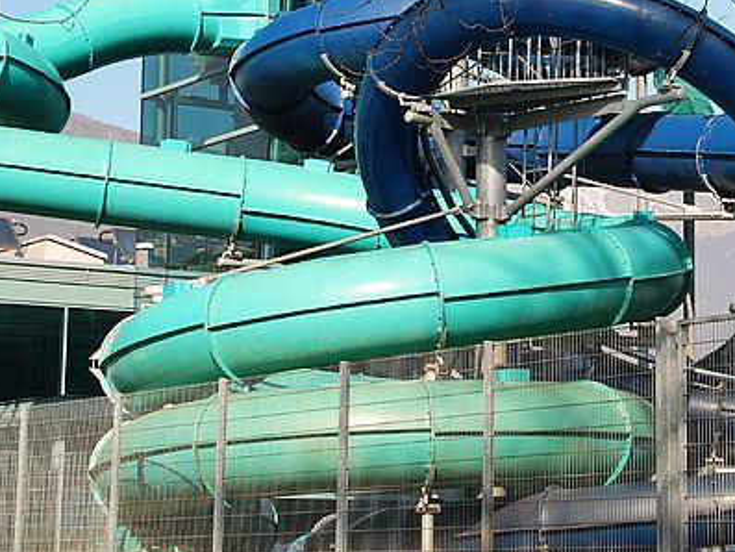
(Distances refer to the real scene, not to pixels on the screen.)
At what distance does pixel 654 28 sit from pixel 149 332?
543 cm

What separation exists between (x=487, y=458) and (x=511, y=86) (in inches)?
260

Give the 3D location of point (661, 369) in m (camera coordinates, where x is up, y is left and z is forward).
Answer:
(-0.58, -1.80, 11.52)

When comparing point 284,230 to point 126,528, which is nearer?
point 126,528

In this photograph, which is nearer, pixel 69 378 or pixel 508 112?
pixel 508 112

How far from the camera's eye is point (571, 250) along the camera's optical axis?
16.7 m

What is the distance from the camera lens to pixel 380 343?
642 inches

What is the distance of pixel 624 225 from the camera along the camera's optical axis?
58.6ft

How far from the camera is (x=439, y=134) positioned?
18752 mm

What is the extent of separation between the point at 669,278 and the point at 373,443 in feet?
15.8

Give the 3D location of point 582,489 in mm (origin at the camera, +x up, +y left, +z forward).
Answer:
(-1381, -1384, 12180)

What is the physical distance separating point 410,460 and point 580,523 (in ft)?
5.79

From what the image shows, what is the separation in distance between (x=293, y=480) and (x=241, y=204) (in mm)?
8664

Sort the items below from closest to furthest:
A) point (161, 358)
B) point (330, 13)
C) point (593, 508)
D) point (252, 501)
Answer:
point (593, 508) < point (252, 501) < point (161, 358) < point (330, 13)

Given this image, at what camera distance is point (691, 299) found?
19.7 metres

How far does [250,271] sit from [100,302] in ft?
44.9

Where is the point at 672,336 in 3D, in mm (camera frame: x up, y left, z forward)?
(-373, -1877, 11550)

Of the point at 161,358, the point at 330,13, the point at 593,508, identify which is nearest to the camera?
the point at 593,508

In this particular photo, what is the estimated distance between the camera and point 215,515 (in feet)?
46.7

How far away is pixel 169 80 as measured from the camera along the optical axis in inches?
1210

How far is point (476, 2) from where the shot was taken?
17.3 m

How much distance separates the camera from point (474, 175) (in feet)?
68.4

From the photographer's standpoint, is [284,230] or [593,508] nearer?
[593,508]
